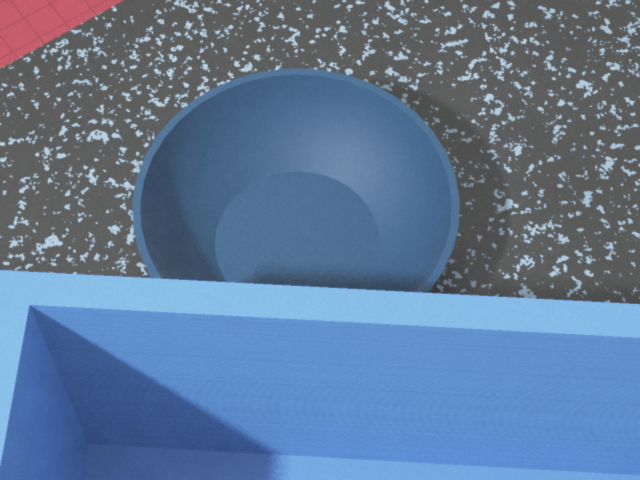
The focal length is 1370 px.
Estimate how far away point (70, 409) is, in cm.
47.0
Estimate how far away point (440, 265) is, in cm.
50.4
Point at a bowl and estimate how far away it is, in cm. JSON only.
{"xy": [297, 188], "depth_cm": 55.6}
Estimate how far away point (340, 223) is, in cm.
54.9
